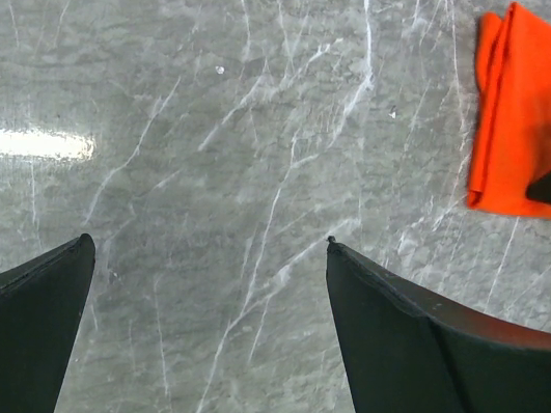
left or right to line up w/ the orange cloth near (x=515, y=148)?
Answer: right
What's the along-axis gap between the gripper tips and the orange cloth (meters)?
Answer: around 0.242 m
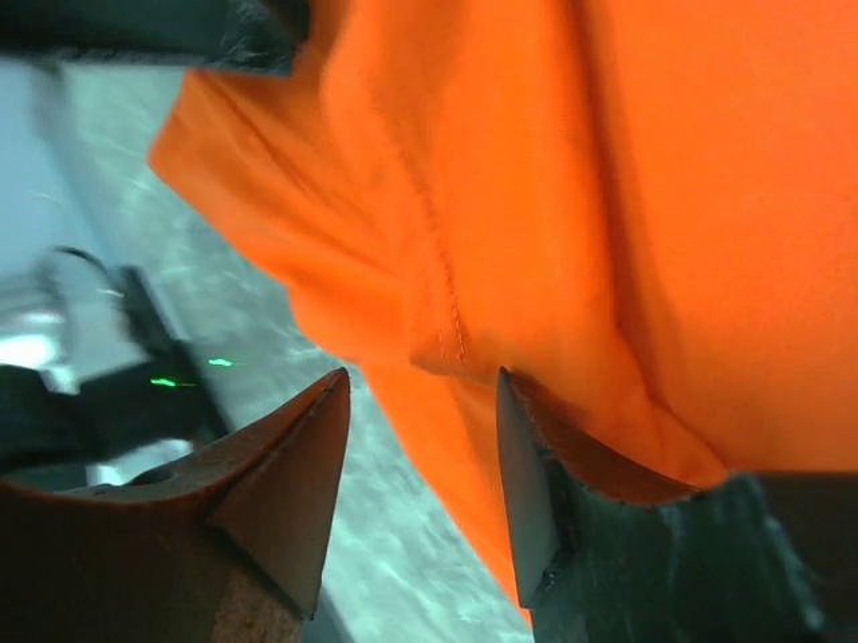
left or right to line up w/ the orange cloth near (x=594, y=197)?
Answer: right
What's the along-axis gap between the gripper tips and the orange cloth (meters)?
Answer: around 0.014 m
